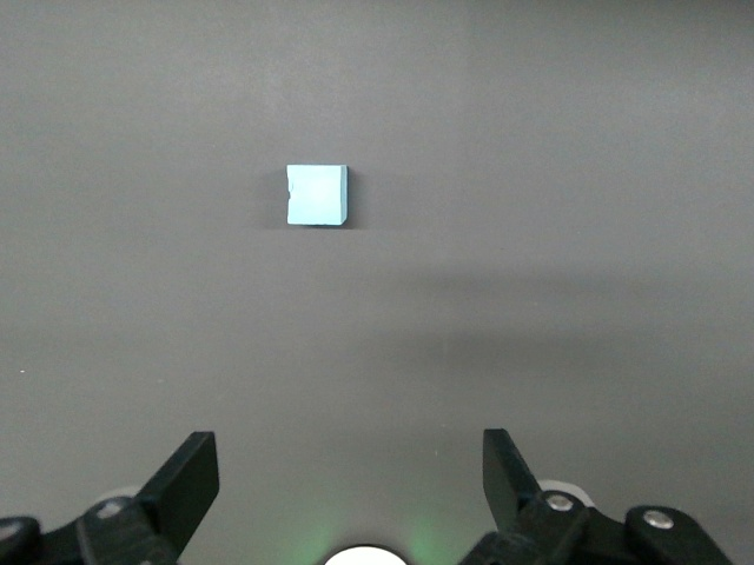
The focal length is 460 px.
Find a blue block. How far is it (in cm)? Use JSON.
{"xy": [318, 187], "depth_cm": 48.9}
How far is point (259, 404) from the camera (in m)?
0.614
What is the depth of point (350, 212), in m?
0.545
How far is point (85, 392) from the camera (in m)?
0.614
